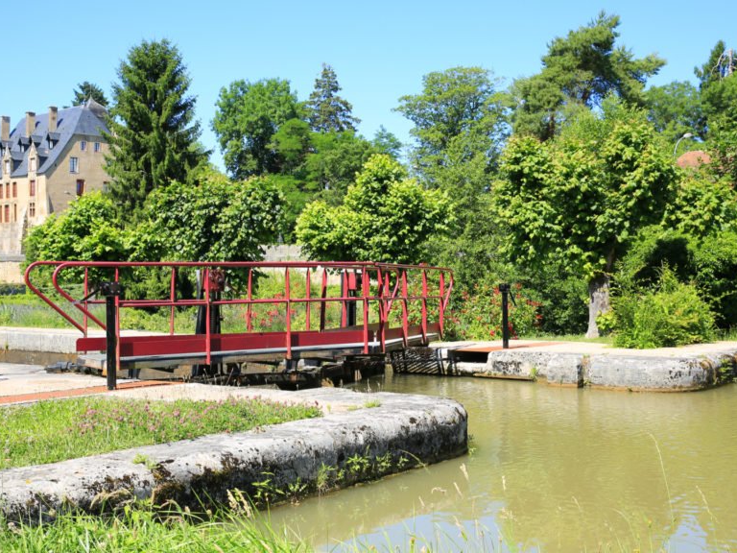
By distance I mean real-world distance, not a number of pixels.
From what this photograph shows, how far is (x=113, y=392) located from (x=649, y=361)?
24.6 ft

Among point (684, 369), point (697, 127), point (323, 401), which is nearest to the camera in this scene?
point (323, 401)

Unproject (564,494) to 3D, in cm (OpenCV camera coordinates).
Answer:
(146, 163, 638)

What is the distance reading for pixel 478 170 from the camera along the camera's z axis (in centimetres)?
2299

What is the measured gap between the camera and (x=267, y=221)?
54.1ft

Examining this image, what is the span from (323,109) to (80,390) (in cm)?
6145

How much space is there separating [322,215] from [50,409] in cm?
1372

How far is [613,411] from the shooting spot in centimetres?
1034

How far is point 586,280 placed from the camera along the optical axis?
17.9 metres

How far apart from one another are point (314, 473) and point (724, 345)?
10.2m

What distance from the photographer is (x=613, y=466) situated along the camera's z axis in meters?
7.30

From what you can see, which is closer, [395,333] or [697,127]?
[395,333]

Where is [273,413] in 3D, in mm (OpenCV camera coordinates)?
(-806, 1165, 7172)

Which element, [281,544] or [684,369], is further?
[684,369]

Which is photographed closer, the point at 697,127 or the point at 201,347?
the point at 201,347

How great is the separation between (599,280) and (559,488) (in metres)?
11.7

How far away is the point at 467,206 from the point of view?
22820 mm

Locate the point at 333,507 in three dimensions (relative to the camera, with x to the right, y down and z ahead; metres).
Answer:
(-0.25, 1.65, 6.04)

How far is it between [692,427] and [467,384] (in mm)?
4812

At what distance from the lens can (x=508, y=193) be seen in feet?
58.4

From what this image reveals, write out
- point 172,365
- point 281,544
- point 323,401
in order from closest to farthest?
point 281,544
point 323,401
point 172,365

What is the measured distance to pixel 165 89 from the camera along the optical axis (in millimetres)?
35822

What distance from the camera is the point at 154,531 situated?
3.95m
